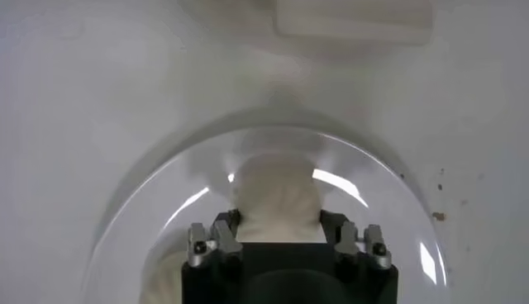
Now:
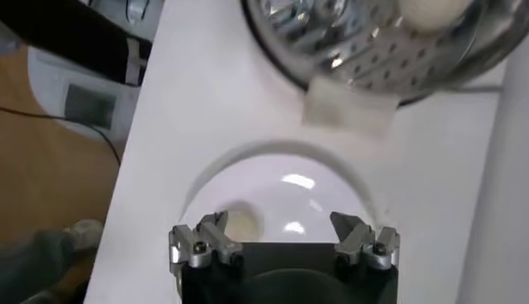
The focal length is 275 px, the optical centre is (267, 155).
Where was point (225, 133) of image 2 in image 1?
[142, 111]
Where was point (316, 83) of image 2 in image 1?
out of view
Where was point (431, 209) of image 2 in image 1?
[503, 168]
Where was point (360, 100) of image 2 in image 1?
out of view
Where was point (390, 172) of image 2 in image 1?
[432, 122]
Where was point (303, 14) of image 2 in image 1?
out of view
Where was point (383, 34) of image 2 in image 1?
out of view
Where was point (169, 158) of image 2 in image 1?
[46, 176]
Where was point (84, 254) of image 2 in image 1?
out of view
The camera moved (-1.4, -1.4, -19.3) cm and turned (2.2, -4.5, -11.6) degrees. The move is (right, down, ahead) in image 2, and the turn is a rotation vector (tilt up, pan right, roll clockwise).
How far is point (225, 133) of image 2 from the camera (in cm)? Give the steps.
Match in image 1: (142, 111)
Lens distortion: small
Corrected for the turn = (142, 111) rotated by (-2.2, 4.5, 11.6) degrees = (178, 102)
Parallax in x = 178 - 225 = -47 px
Pixels from centre = 178 - 267 = -89 px
Depth = (focal length * move right - pixels from centre * move ahead) / parallax = (275 * (-1.4) - (-89) * (-19.3)) / (-47) = (-385 - 1717.7) / (-47) = -2102.7 / (-47) = 44.7 cm
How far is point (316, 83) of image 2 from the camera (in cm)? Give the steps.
Match in image 1: out of view, so can't triangulate
Depth by eye ~ 25.6 cm
